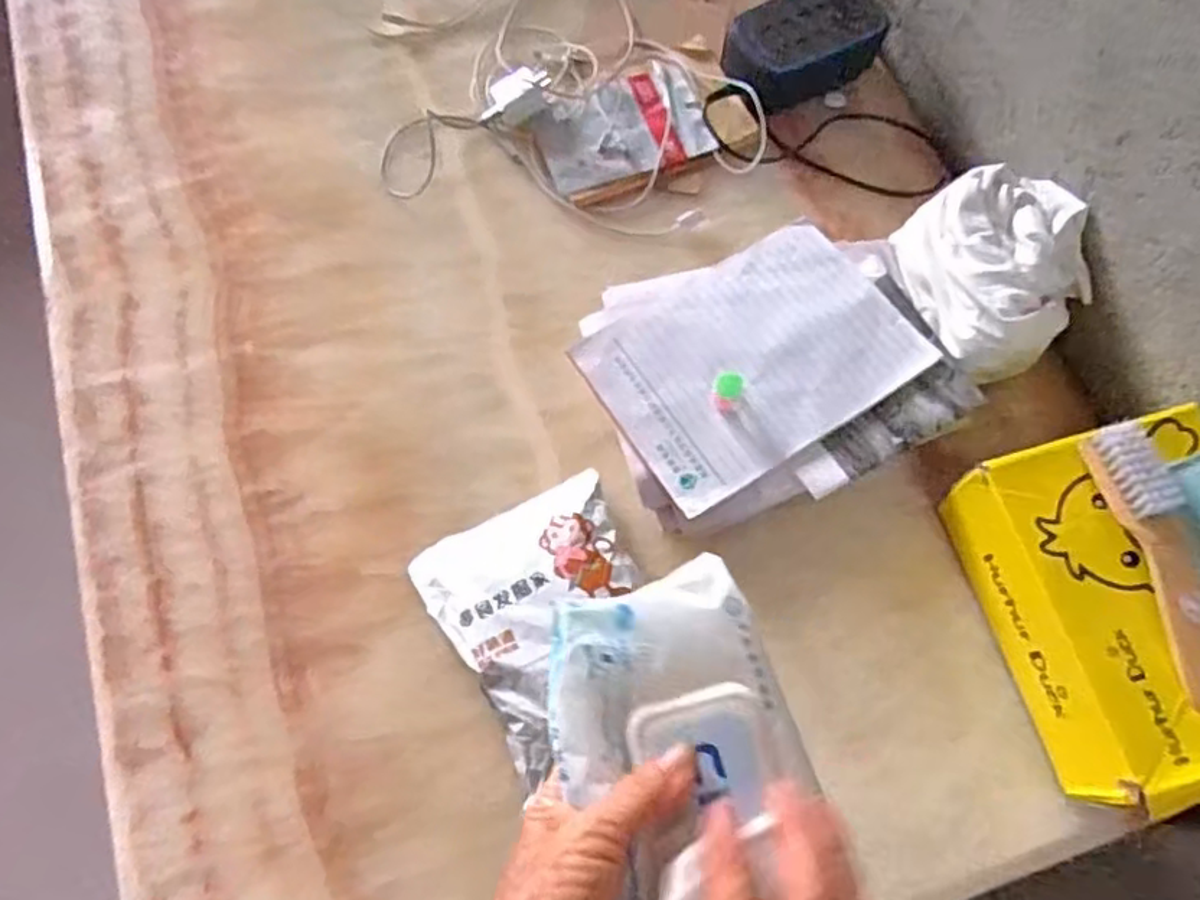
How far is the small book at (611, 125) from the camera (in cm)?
86.5
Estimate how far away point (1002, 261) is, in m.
0.72
